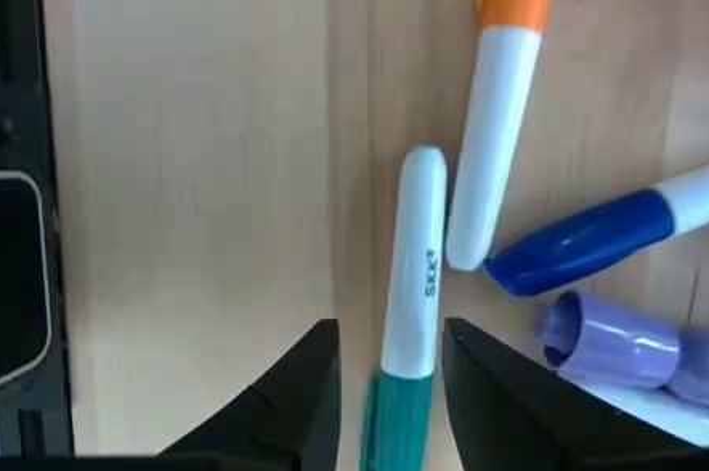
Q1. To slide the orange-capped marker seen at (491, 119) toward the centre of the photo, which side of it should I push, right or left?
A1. right

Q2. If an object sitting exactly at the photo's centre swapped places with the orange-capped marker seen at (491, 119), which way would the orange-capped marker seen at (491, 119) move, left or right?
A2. left

